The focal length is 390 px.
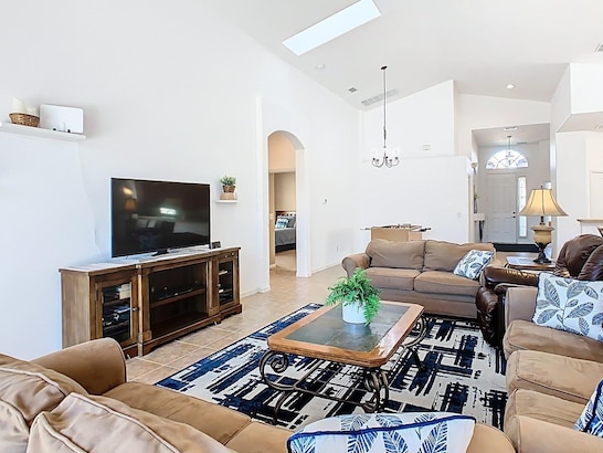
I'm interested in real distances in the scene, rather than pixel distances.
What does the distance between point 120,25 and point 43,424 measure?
397cm

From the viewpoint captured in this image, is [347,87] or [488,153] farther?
[488,153]

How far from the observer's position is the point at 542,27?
205 inches

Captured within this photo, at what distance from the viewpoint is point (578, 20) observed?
4881mm

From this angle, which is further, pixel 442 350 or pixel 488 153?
pixel 488 153

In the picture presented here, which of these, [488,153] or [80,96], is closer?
[80,96]

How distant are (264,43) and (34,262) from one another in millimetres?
4190

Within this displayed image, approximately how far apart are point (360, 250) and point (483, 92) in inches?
186

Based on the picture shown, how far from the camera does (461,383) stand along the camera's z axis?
2.80 metres

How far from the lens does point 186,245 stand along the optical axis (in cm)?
426

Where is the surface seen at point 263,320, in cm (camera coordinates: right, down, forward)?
(-43, 107, 445)

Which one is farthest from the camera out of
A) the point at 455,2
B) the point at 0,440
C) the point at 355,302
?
the point at 455,2

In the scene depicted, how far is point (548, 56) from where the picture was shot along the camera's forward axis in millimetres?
6201

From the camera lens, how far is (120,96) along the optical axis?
3.75 metres

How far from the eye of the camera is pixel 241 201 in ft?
18.0

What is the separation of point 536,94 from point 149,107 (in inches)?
319

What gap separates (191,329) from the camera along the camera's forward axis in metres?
4.02

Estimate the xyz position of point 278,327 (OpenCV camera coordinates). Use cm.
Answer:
(-24, 108, 418)

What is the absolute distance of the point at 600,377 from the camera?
1844 millimetres

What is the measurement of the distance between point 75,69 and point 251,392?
306 cm

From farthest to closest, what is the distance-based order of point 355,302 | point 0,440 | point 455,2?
1. point 455,2
2. point 355,302
3. point 0,440

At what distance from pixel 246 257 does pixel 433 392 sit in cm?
351

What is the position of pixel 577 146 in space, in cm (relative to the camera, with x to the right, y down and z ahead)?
(552, -161, 756)
